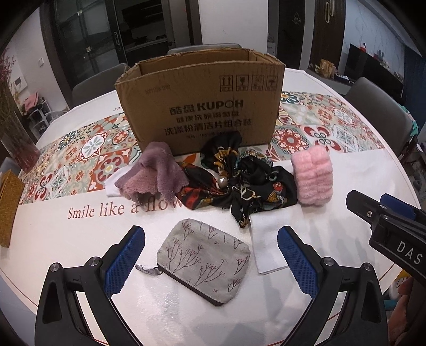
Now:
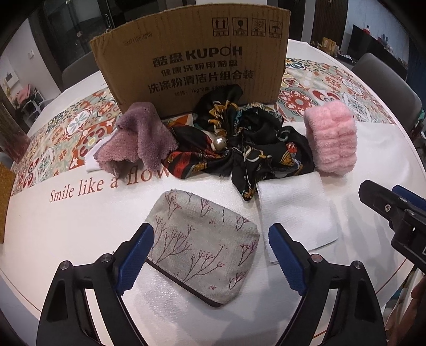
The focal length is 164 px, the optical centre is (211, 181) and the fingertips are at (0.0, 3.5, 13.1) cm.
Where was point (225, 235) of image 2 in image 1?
[225, 252]
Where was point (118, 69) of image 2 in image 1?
[140, 113]
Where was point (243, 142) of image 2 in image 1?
[241, 181]
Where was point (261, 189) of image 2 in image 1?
[252, 220]
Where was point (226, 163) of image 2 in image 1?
[227, 198]
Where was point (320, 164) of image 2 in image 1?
[301, 198]
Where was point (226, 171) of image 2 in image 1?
[226, 204]
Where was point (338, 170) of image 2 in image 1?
[317, 202]
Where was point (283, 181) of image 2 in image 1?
[270, 213]
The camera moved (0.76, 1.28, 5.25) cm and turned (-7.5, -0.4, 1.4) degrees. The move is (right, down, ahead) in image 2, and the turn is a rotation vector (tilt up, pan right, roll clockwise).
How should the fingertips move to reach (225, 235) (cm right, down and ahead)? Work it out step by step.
Same point in image 1: (225, 252)
Lens distortion: small
With the camera's turn undone = (225, 252) rotated by (7.5, 0.4, -1.4) degrees = (227, 227)
Disparity in y = 227 - 235 = -8 px, too small to triangulate
Estimated depth ~ 12.2 cm
Right of the camera ~ 1.1 cm
Down from the camera ~ 4.2 cm
From the fingertips = (right, down, depth) - fingertips = (1.1, 4.2, 12.2) - (0.0, 3.5, 13.1) = (1.1, 0.7, -0.9) cm
Between the fingers? yes
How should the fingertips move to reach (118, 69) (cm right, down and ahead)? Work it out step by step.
Same point in image 1: (140, 113)
Lens distortion: too large to triangulate
Estimated depth ~ 13.7 cm
Right of the camera ~ -11.0 cm
Down from the camera ~ -13.3 cm
From the fingertips = (right, down, depth) - fingertips = (-11.0, -13.3, 13.7) - (0.0, 3.5, 13.1) = (-11.0, -16.8, 0.6) cm
Between the fingers? no
